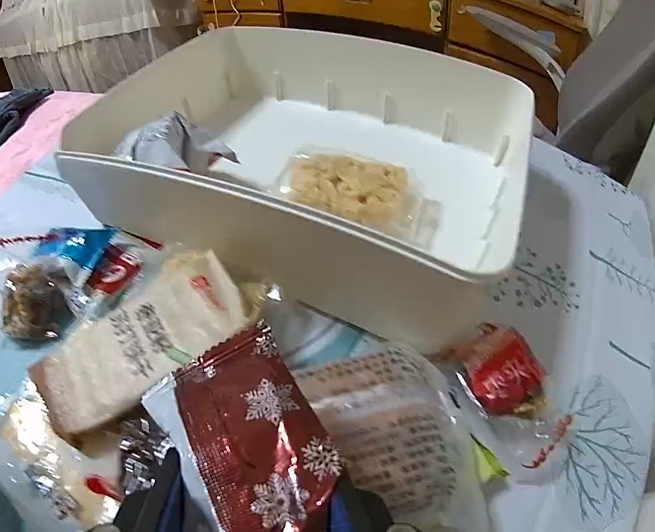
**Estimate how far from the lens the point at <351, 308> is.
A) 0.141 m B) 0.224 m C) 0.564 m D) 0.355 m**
B

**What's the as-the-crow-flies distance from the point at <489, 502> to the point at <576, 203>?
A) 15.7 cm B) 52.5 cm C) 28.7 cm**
C

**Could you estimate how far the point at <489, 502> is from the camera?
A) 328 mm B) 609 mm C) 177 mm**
C

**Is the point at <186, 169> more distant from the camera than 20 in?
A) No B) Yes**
A

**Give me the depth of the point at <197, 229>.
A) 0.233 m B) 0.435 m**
A

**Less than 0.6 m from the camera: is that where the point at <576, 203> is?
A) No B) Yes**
B

